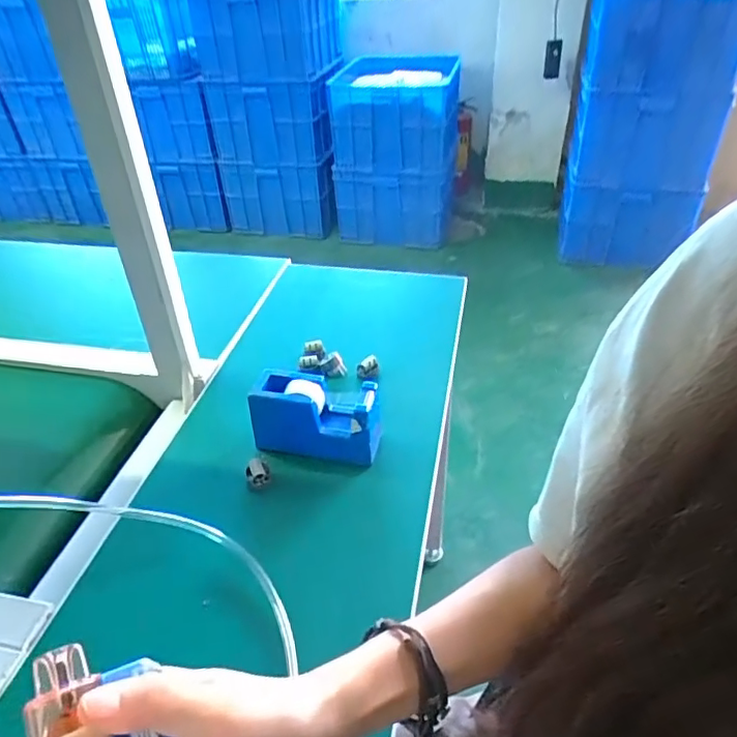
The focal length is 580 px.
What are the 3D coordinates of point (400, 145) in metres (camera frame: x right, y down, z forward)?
(0.111, -0.783, 2.032)

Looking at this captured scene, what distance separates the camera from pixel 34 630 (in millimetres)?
472

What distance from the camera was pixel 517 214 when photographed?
2.532m

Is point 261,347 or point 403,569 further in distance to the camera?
point 261,347

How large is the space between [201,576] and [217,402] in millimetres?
226

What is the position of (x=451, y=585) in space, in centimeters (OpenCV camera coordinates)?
(18.0, 46.8, 124.9)

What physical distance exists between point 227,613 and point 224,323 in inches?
29.28

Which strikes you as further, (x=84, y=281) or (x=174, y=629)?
(x=84, y=281)

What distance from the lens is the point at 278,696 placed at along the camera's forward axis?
0.262m

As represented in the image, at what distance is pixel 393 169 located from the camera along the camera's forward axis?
7.256 ft

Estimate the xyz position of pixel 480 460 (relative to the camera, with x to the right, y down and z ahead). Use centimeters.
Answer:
(29.0, 23.6, 149.3)

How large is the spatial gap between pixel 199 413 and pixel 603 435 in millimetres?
483

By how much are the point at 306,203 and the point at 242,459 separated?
2.437m

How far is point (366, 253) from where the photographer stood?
8.014 ft

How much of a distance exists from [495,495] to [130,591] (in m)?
1.091

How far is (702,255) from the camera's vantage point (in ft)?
0.843

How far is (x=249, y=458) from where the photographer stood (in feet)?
2.007

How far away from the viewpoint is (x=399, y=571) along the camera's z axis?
1.977 ft

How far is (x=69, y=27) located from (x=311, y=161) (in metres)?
1.922

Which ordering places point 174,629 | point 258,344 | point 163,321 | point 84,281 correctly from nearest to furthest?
point 174,629, point 163,321, point 258,344, point 84,281

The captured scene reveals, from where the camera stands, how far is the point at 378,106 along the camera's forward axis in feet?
5.868

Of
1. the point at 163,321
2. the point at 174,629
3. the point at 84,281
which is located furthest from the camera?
the point at 84,281

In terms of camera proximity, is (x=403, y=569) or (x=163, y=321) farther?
(x=163, y=321)
